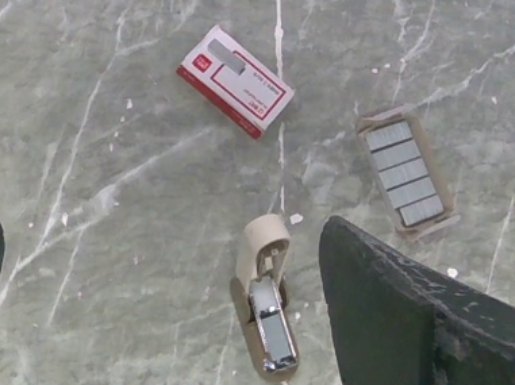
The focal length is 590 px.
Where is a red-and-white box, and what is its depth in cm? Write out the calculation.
Position in the image: (245, 89)
Edge pixels: (195, 47), (276, 115)
Apparent size = √((276 − 195)² + (115 − 47)²) = 106 px
True size ≈ 6.7 cm
Depth = focal length × true size / apparent size = 590 × 6.7 / 106 = 37.3 cm
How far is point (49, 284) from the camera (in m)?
0.340
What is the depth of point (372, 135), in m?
0.392
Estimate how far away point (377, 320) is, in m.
0.104
